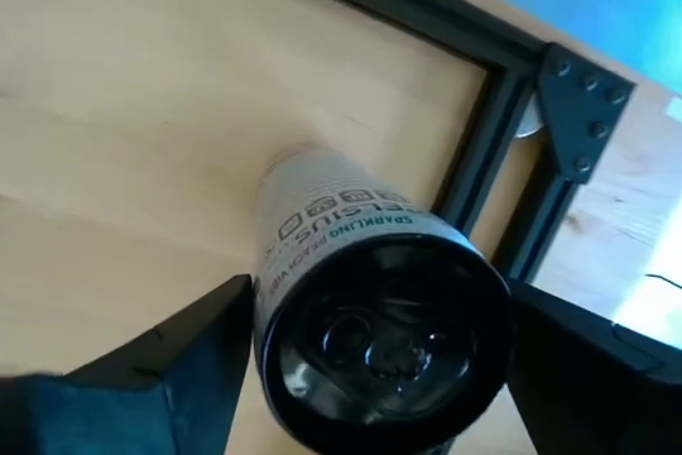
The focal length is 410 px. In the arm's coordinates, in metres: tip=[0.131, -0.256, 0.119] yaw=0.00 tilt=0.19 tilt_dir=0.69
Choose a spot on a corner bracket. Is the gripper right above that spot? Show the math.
Corner bracket: at (579, 94)
Spot straight below the gripper: (365, 297)
Offset right in the image ≈ 0.140 m
Offset up in the image ≈ 0.062 m
Image right, in the arm's axes = (cos(yaw), sin(yaw)) = (cos(0.00), sin(0.00)) = (1.000, 0.000)
Image up, in the arm's axes = (-sin(yaw), cos(yaw)) = (0.000, 1.000)
Move = offset right * image right + offset up * image up = 0.140 * (1.000, 0.000) + 0.062 * (0.000, 1.000) = (0.140, 0.062) m
Target = tip + move = (0.131, -0.256) + (0.140, 0.062) = (0.271, -0.194) m
Distance to move = sqrt(0.140^2 + 0.062^2) = 0.153 m
Lined up (within 0.02 m)? 0.153 >= 0.02, so no
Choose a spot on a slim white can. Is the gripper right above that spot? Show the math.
Slim white can: at (358, 234)
Spot straight below the gripper: (365, 297)
Offset right in the image ≈ -0.007 m
Offset up in the image ≈ 0.023 m
Image right, in the arm's axes = (cos(yaw), sin(yaw)) = (cos(0.00), sin(0.00)) = (1.000, 0.000)
Image up, in the arm's axes = (-sin(yaw), cos(yaw)) = (0.000, 1.000)
Move = offset right * image right + offset up * image up = -0.007 * (1.000, 0.000) + 0.023 * (0.000, 1.000) = (-0.007, 0.023) m
Target = tip + move = (0.131, -0.256) + (-0.007, 0.023) = (0.124, -0.233) m
Distance to move = sqrt((-0.007)^2 + 0.023^2) = 0.024 m
Lined up (within 0.02 m)? 0.024 >= 0.02, so no
